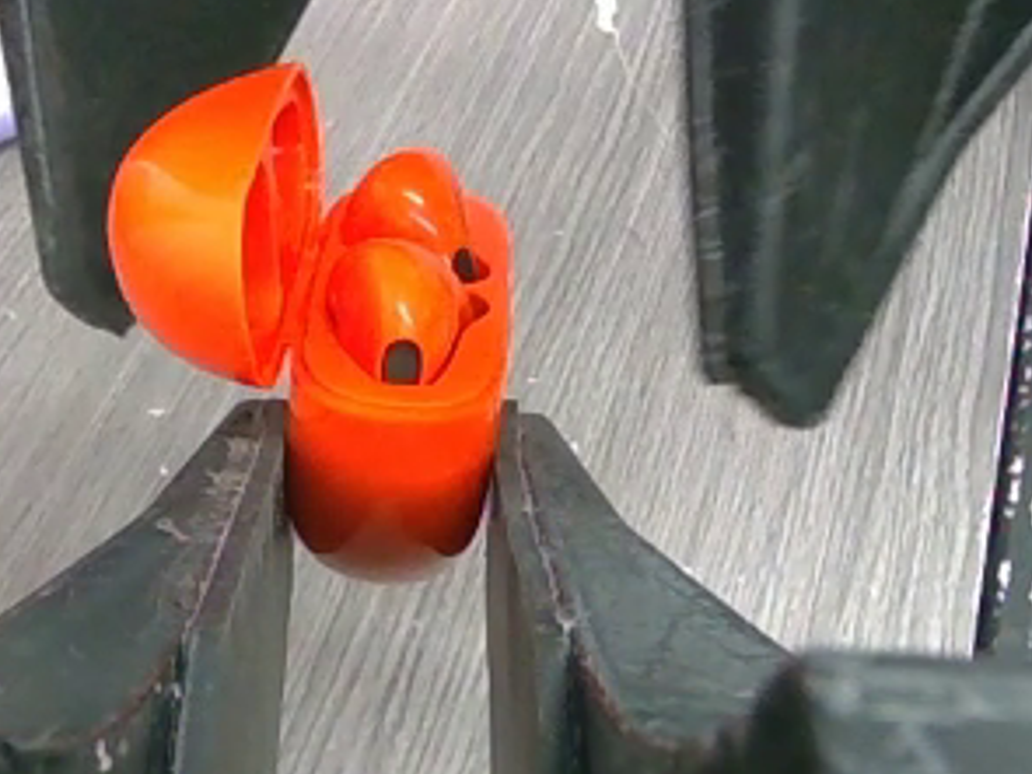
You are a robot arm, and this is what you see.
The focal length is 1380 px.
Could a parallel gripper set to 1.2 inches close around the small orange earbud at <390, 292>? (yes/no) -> yes
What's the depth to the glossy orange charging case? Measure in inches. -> 4.7
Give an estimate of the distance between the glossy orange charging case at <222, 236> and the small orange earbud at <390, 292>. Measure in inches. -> 0.6
